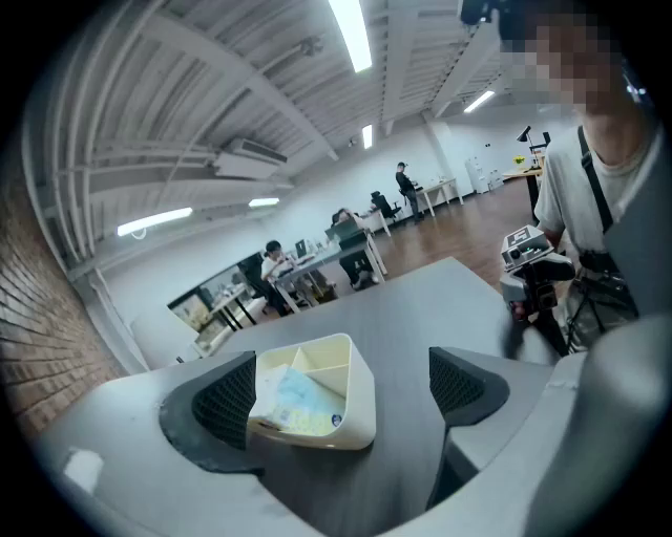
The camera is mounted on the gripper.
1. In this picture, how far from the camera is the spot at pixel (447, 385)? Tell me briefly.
7.5 cm or so.
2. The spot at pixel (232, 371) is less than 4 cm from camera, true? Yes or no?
No
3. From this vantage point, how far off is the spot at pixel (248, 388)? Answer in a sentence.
Its depth is about 8.4 cm.
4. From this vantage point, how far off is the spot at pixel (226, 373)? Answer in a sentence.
The camera is 6.6 cm from the spot at pixel (226, 373).
